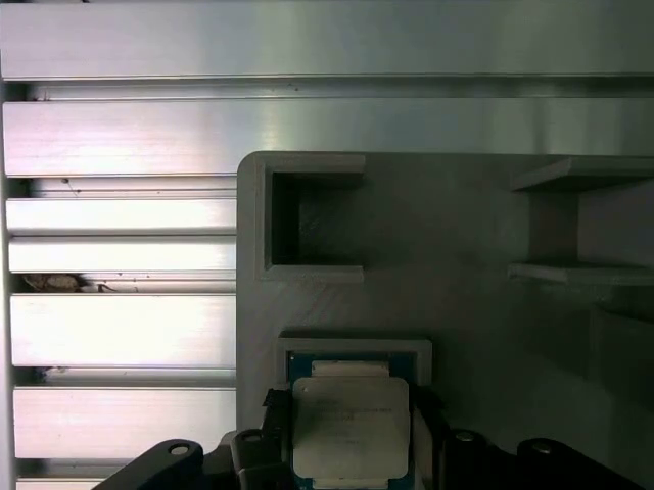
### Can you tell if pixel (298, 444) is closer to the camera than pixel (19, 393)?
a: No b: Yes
b: Yes

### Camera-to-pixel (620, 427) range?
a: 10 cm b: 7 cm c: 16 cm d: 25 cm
c: 16 cm

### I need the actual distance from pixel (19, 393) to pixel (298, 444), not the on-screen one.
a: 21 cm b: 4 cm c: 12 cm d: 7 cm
c: 12 cm

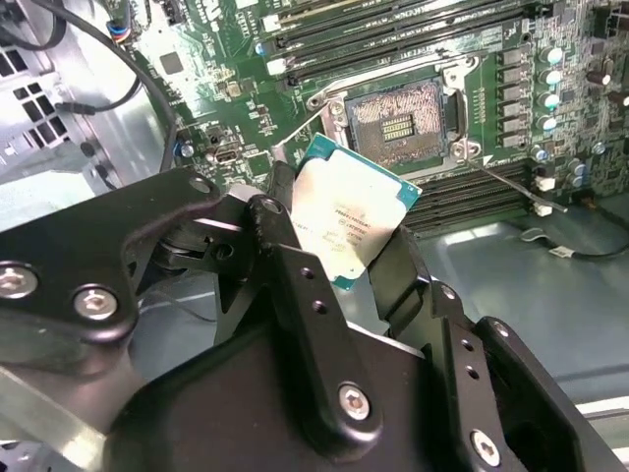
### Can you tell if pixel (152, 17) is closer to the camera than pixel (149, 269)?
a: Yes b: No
b: No

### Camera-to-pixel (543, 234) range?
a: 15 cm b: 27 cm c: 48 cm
b: 27 cm

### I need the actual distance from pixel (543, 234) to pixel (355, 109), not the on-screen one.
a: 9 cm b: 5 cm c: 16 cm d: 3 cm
c: 16 cm

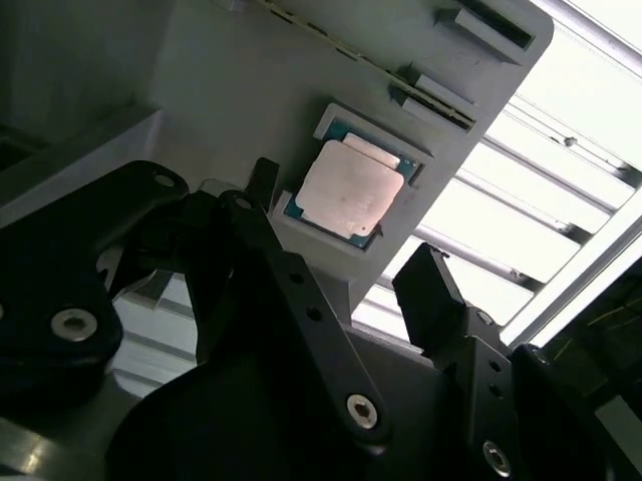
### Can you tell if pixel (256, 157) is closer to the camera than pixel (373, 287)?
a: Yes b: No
a: Yes

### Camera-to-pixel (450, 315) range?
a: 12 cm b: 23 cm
a: 12 cm

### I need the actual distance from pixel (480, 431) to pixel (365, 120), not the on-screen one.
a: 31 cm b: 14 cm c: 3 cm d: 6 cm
b: 14 cm

